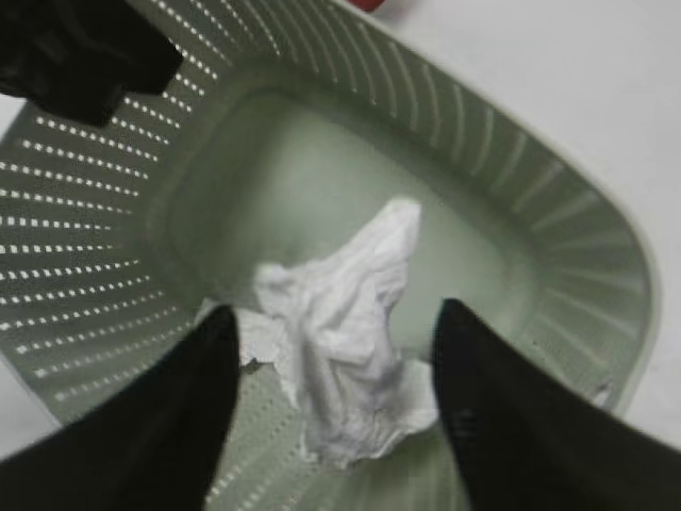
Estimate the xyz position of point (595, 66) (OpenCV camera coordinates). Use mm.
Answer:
(142, -96, 297)

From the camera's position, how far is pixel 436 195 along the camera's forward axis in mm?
285

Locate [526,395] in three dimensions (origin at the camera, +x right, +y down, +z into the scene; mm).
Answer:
(28, 25, 81)

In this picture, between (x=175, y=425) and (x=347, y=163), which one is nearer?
(x=175, y=425)

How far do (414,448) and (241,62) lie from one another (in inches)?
9.32

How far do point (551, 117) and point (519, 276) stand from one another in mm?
94

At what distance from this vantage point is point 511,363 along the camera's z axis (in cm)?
9.1

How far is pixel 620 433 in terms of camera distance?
71 millimetres

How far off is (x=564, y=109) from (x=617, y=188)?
0.177 ft

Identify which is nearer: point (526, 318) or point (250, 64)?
point (526, 318)

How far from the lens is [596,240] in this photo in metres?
0.20

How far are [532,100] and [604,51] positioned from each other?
50 millimetres

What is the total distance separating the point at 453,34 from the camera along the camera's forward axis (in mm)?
324

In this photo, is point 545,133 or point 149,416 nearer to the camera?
point 149,416

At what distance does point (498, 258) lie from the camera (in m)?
0.27

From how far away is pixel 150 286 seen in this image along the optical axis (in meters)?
0.30

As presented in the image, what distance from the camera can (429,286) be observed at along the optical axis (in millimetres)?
275
